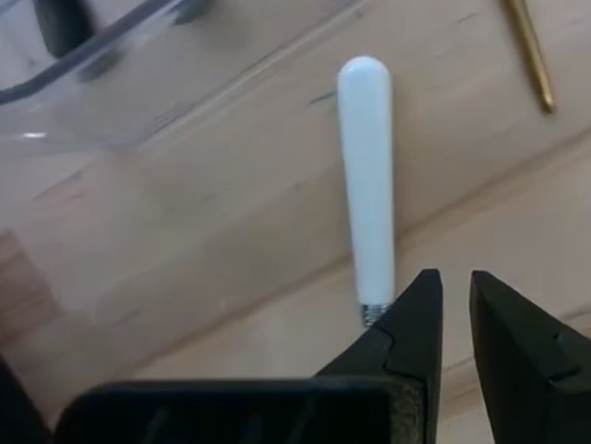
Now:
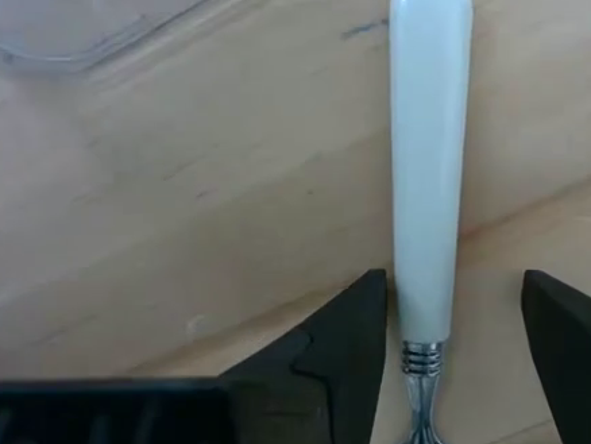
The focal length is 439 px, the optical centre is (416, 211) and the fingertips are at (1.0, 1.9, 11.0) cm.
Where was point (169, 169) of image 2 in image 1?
[200, 199]
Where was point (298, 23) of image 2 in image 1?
[279, 98]
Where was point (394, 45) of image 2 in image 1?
[341, 110]
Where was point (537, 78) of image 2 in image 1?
[440, 121]
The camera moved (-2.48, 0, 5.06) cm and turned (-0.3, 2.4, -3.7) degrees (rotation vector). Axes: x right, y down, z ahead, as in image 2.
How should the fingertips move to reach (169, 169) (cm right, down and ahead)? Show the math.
Same point in image 1: (200, 199)
Lens distortion: small
Corrected for the turn = (200, 199) rotated by (0.3, -2.4, 3.7) degrees = (178, 182)
Disparity in y = 182 - 169 = 13 px
Pixels from centre = 182 - 211 = -29 px
Depth = (focal length × move down - pixels from centre × move ahead) / disparity = (439 × 0 - (-29) × 5.06) / 13 = (0 - (-146.74)) / 13 = 146.74 / 13 = 11.3 cm
Right of the camera = (x - centre x) × depth / focal length = (169 - 416) × 11.3 / 439 = -6.4 cm
Down from the camera = (y - centre y) × depth / focal length = (169 - 211) × 11.3 / 439 = -1.1 cm
Offset = (right, down, depth) - fingertips = (-6.4, -1.1, 11.3) - (1.0, 1.9, 11.0) = (-7.4, -3.0, 0.3) cm
Is that point where the fingertips would close? no
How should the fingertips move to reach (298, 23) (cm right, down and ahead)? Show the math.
Same point in image 1: (279, 98)
Lens distortion: small
Corrected for the turn = (279, 98) rotated by (0.3, -2.4, 3.7) degrees = (266, 85)
Disparity in y = 85 - 23 = 62 px
Pixels from centre = 85 - 211 = -126 px
Depth = (focal length × move down - pixels from centre × move ahead) / disparity = (439 × 0 - (-126) × 5.06) / 62 = (0 - (-637.56)) / 62 = 637.56 / 62 = 10.3 cm
Right of the camera = (x - centre x) × depth / focal length = (298 - 416) × 10.3 / 439 = -2.8 cm
Down from the camera = (y - centre y) × depth / focal length = (23 - 211) × 10.3 / 439 = -4.4 cm
Offset = (right, down, depth) - fingertips = (-2.8, -4.4, 10.3) - (1.0, 1.9, 11.0) = (-3.8, -6.3, -0.7) cm
Is that point where the fingertips would close? no
